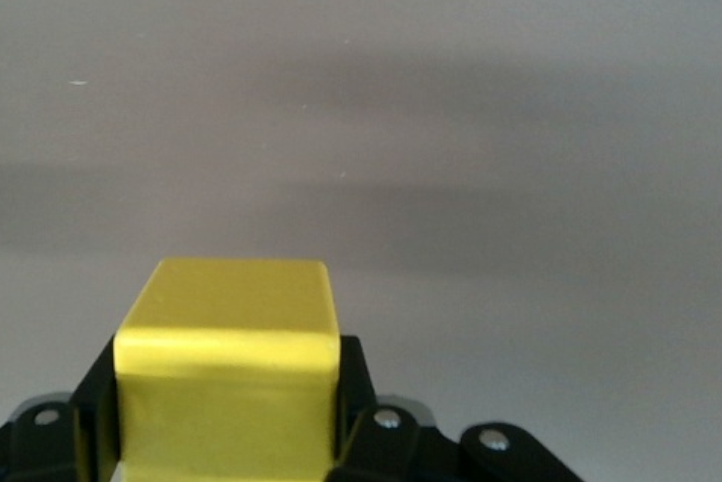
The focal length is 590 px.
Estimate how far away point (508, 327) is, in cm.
38.0
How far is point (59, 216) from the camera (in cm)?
33.5
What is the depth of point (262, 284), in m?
0.164
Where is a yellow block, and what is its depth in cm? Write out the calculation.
Location: (228, 345)
Endpoints: (118, 386), (336, 386)
Apparent size = 336 - 118 = 218 px
Physical size ≈ 5.0 cm
Depth = focal length * physical size / apparent size = 590 * 5.0 / 218 = 13.5 cm
